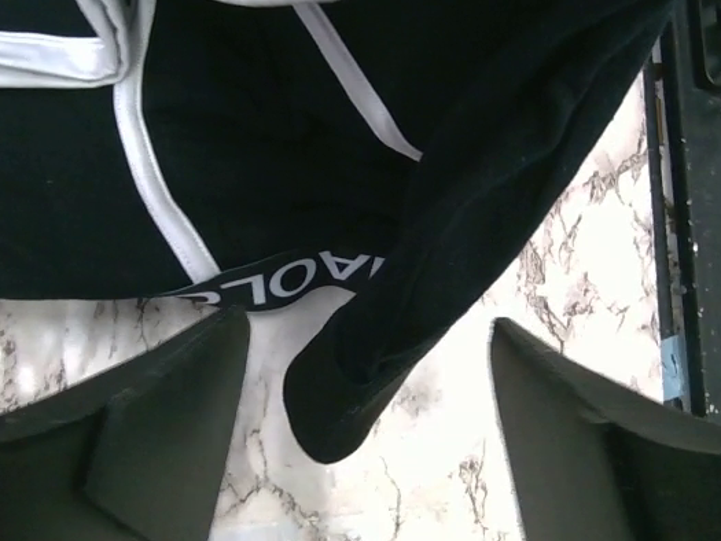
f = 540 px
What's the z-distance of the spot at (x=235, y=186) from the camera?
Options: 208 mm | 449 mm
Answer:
208 mm
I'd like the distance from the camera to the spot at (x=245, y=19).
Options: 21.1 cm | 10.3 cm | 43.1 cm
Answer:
21.1 cm
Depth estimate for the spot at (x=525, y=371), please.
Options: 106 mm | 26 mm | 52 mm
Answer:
106 mm
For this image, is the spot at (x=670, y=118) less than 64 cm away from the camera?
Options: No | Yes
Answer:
Yes
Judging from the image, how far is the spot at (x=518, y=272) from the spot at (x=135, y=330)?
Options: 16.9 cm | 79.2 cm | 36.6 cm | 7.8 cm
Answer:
16.9 cm
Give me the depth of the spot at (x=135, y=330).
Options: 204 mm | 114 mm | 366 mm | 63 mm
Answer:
204 mm
